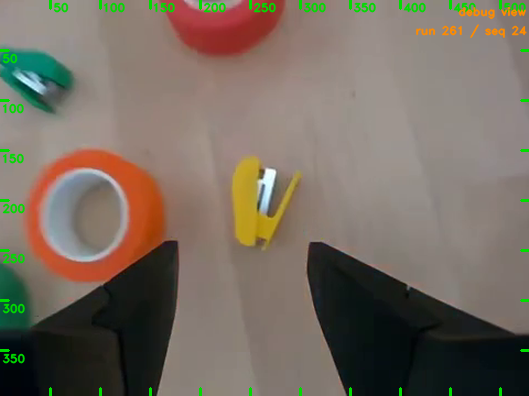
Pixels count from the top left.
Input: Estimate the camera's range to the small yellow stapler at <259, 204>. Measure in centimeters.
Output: 15.9 centimeters
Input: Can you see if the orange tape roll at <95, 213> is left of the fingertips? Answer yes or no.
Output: yes
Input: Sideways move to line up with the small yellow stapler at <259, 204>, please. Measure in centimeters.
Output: right by 1.0 centimeters
